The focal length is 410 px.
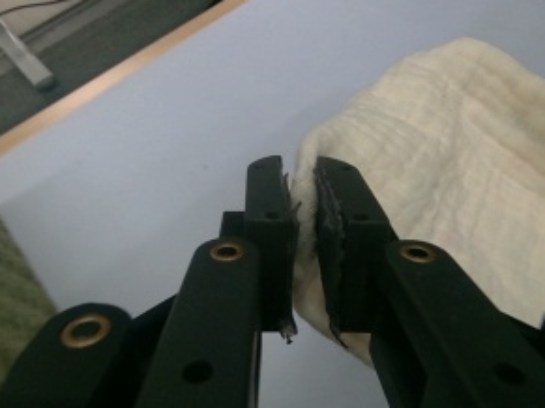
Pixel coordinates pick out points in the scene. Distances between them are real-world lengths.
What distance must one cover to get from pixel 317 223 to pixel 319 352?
0.156 meters

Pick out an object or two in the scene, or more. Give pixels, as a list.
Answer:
- cloth [510,182]

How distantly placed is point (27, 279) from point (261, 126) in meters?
0.193

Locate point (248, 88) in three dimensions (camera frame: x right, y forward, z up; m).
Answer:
(-0.021, 0.345, 0.098)

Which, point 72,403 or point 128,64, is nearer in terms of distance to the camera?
point 72,403

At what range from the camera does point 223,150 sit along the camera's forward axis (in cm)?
31.4

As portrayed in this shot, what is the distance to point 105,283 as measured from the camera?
26.3 centimetres

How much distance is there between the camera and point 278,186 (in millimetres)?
97

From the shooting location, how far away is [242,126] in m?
0.325

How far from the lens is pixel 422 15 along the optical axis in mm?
379

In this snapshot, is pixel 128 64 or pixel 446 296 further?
pixel 128 64

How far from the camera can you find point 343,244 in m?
0.082

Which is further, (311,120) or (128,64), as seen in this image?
(128,64)

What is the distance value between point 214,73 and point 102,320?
325mm

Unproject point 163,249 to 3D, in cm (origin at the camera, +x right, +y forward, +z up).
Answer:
(-7.3, 27.4, -3.1)

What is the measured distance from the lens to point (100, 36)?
1.436 m

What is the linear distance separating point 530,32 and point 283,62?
0.729 ft

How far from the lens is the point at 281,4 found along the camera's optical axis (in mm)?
401
